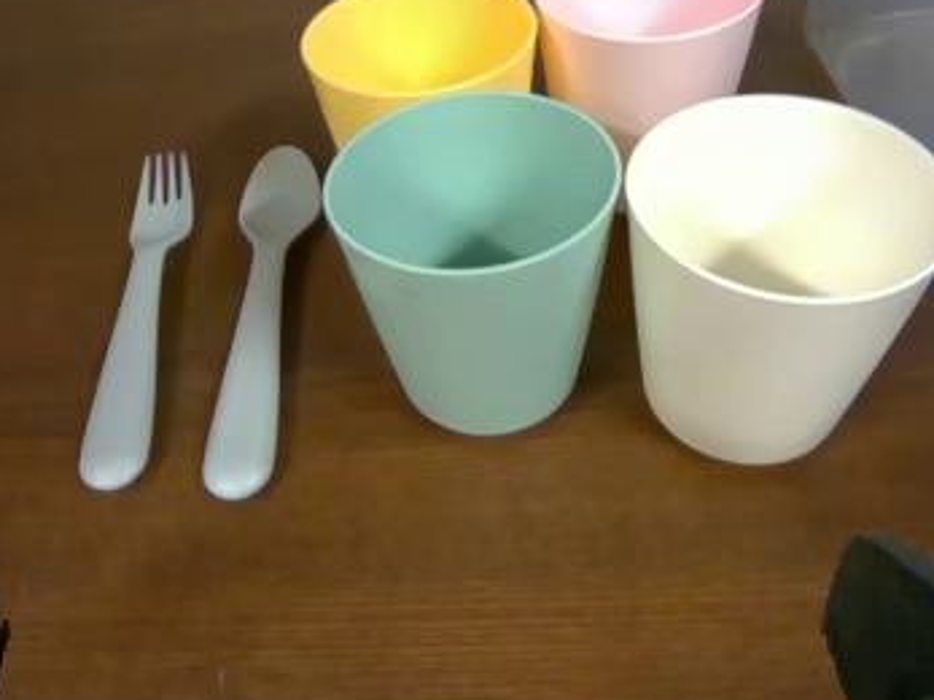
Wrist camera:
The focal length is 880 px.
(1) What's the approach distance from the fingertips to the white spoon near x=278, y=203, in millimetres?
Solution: roughly 261mm
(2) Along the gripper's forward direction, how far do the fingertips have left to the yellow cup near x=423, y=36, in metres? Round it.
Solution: roughly 0.25m
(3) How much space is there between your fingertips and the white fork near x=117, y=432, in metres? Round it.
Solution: roughly 0.21m
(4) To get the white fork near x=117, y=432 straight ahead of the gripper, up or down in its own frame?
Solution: down
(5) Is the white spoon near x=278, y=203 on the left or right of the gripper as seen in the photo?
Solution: left
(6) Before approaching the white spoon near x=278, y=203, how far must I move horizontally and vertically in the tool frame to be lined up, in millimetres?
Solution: left 59mm, down 57mm
